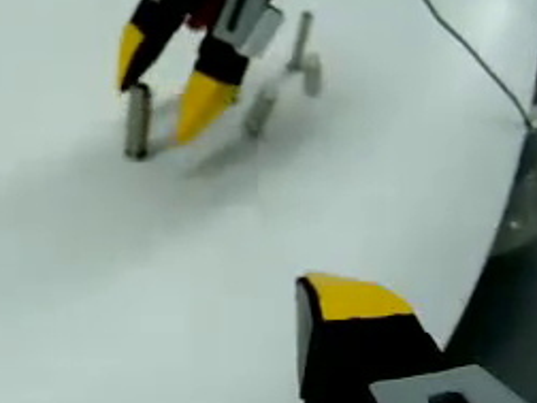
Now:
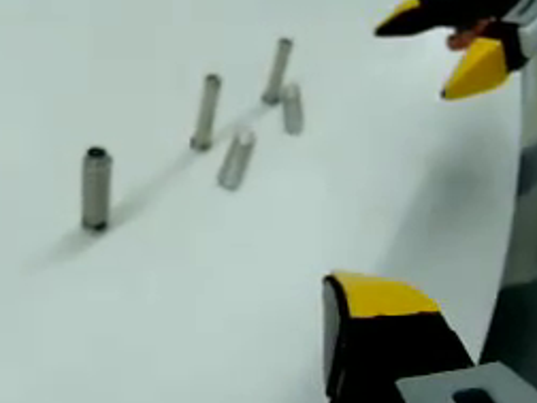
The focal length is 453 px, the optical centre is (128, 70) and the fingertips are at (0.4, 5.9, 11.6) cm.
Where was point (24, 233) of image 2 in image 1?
[71, 178]
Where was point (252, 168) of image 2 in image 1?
[274, 120]
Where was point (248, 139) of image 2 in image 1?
[271, 96]
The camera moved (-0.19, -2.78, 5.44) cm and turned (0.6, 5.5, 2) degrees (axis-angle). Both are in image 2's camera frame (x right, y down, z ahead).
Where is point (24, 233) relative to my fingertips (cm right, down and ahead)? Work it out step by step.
Same point in image 1: (71, 178)
Lens distortion: too large to triangulate
Estimated depth ≈ 24.2 cm
Right of the camera ≈ -5.9 cm
Down from the camera ≈ 9.3 cm
From the fingertips = (right, down, depth) − fingertips = (-5.9, 9.3, 24.2) − (0.4, 5.9, 11.6) = (-6.3, 3.4, 12.6) cm
Between the fingers? no
